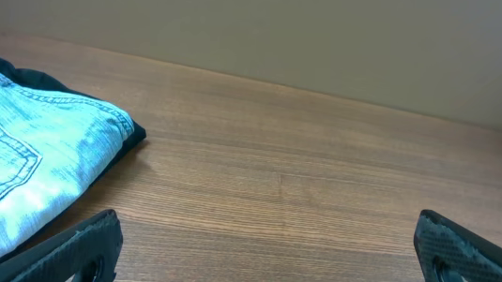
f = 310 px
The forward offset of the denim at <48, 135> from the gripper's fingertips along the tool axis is 7in.
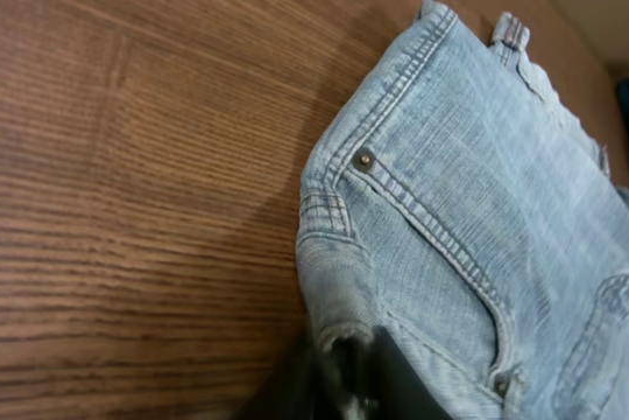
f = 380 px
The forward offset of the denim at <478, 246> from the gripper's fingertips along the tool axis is 3in.
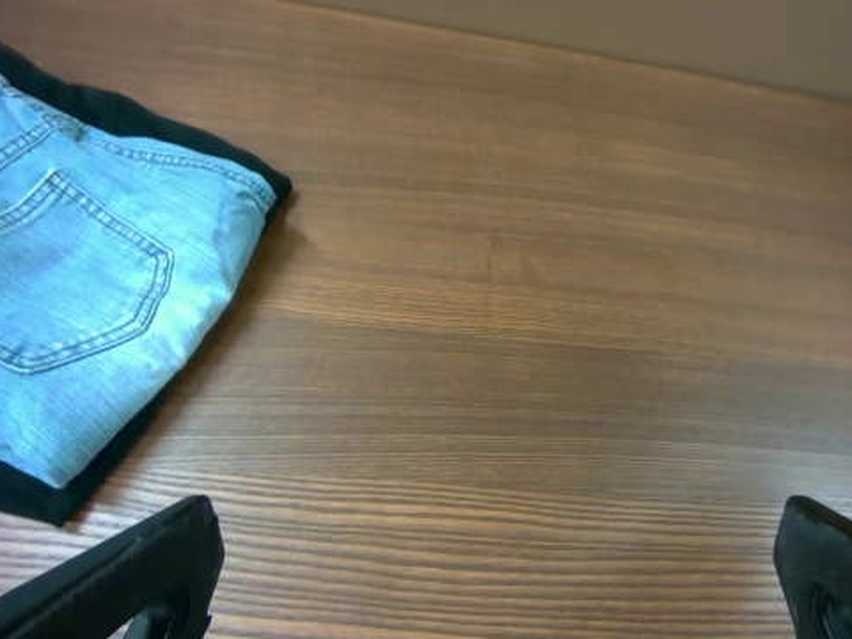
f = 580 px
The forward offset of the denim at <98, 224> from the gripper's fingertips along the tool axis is 12in.
